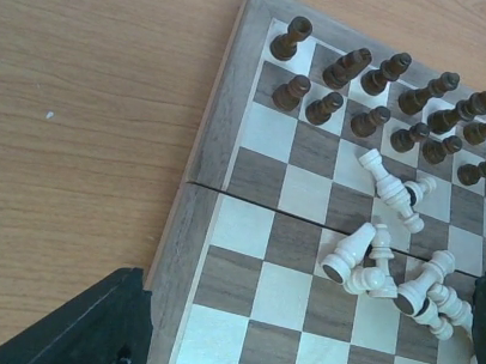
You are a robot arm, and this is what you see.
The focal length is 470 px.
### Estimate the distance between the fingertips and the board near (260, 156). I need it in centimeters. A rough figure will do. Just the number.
18

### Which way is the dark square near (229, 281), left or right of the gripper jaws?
left

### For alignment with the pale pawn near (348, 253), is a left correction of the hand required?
Nope.

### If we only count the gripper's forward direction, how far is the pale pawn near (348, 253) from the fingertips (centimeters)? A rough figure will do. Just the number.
13

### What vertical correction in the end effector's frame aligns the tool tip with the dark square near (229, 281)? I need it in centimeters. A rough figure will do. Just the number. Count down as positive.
10

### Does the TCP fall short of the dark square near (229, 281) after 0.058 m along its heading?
Yep.

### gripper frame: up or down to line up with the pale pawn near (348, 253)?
down

